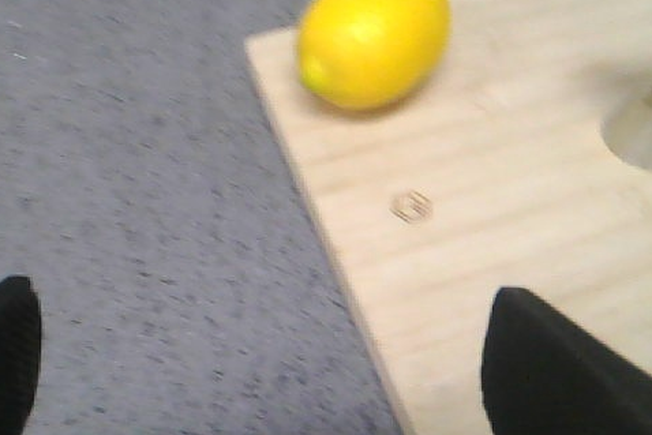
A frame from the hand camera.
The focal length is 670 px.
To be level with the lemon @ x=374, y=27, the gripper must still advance 19 cm.
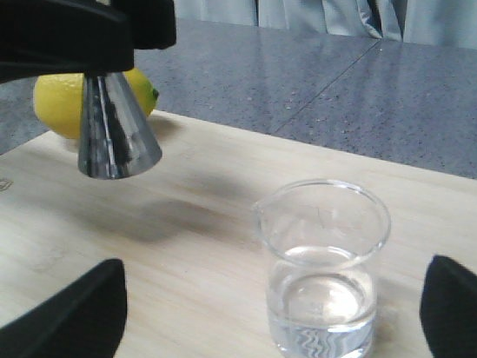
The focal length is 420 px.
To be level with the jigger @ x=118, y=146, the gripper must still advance 10 cm.
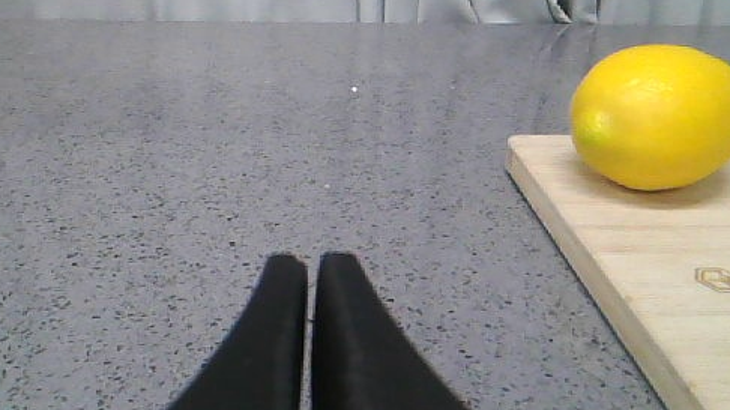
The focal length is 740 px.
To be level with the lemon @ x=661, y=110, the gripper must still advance 19 cm.
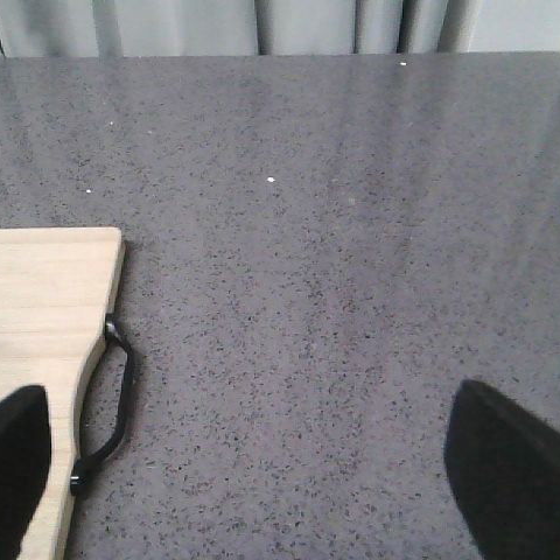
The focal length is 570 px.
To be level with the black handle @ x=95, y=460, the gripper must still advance 14 cm.
